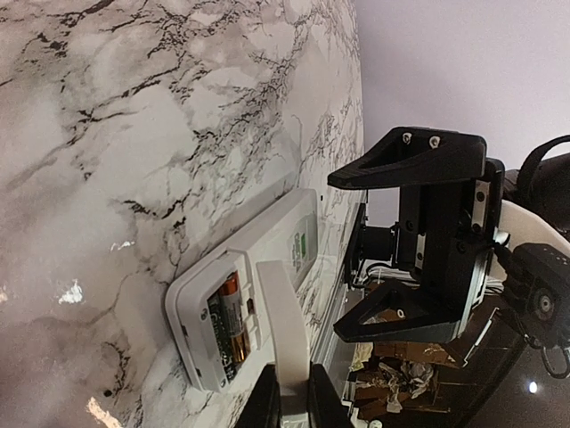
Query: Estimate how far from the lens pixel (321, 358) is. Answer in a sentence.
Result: The distance between the lens and pixel (321, 358) is 36 cm.
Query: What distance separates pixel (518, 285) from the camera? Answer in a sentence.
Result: Seen from the camera, pixel (518, 285) lies at a depth of 12 cm.
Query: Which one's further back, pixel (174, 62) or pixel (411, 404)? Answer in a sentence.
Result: When pixel (174, 62) and pixel (411, 404) are compared by camera distance, the farther is pixel (411, 404).
